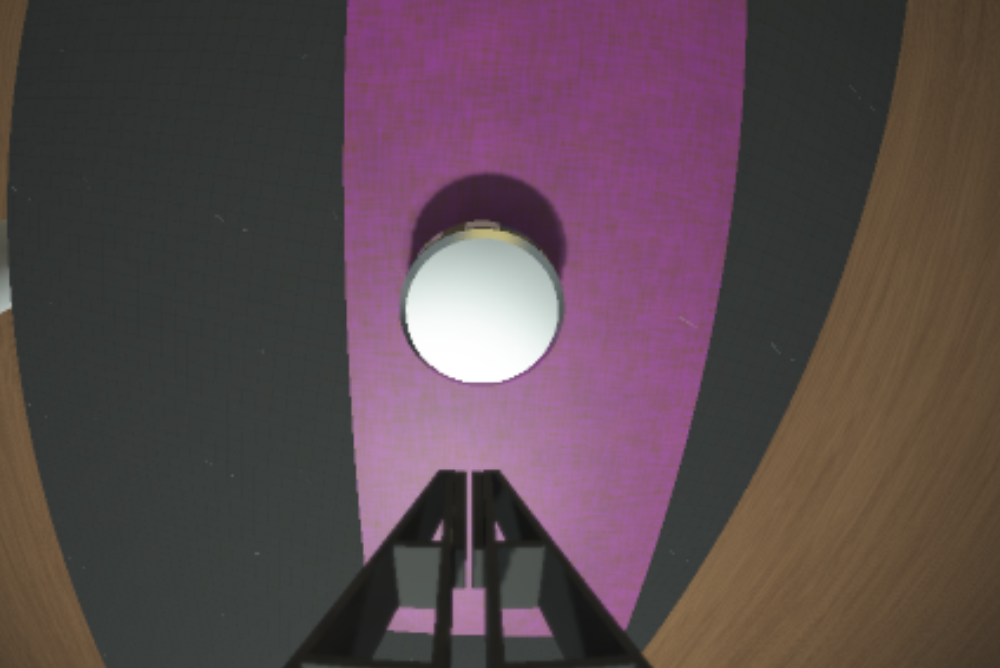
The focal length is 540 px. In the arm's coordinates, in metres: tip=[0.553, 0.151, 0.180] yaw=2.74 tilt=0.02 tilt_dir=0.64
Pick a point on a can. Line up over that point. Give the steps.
Can: at (482, 305)
Spot straight below the gripper: (472, 279)
Offset right in the picture ≈ 0.005 m
Offset up in the picture ≈ -0.013 m
Picture right, in the arm's axes = (cos(yaw), sin(yaw)) = (cos(2.74), sin(2.74)) = (-0.920, 0.391)
Picture up, in the arm's axes = (-sin(yaw), cos(yaw)) = (-0.391, -0.920)
Move = offset right × picture right + offset up × picture up = 0.005 × (-0.920, 0.391) + (-0.013) × (-0.391, -0.920) = (0.000, 0.014) m
Target = tip + move = (0.553, 0.151) + (0.000, 0.014) = (0.553, 0.165) m
Length of the move = √(0.000² + 0.014²) = 0.014 m
Lined up before the move (within 0.02 m)? 0.014 < 0.02, so yes
